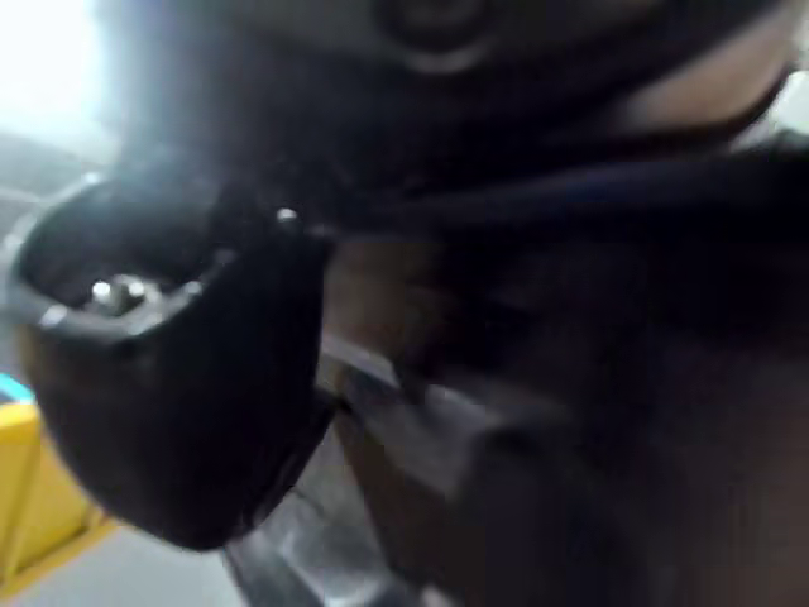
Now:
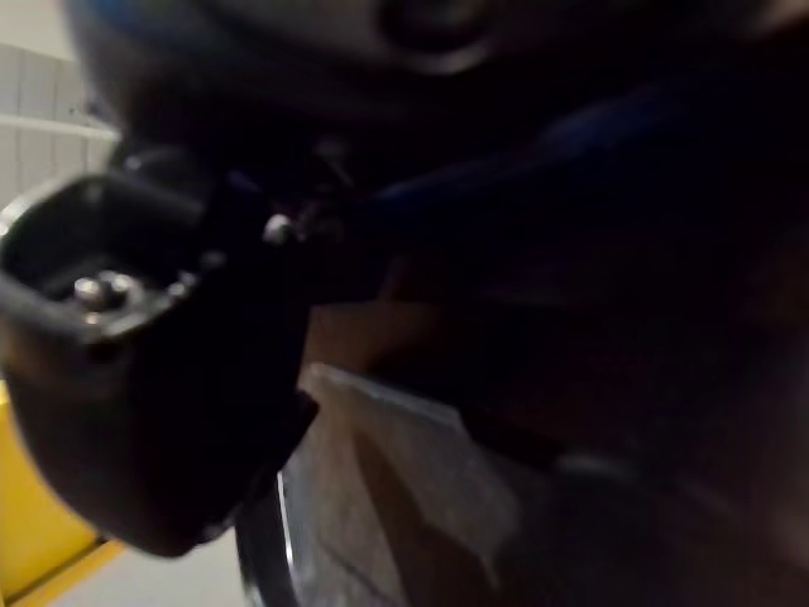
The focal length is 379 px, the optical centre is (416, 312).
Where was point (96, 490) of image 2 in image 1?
on the gripper
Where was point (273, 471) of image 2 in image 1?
on the gripper
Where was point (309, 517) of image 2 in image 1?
out of view
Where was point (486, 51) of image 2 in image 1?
on the gripper
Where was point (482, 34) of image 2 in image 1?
on the gripper
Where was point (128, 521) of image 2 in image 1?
on the gripper
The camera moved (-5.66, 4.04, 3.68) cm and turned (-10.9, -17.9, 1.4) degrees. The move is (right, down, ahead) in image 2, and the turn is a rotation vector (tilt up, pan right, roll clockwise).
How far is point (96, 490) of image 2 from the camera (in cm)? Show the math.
Match in image 1: it moves with the camera, so can't triangulate
Depth ≈ 6.1 cm
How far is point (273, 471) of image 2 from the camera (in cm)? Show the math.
Match in image 1: it moves with the camera, so can't triangulate
Depth ≈ 7.0 cm
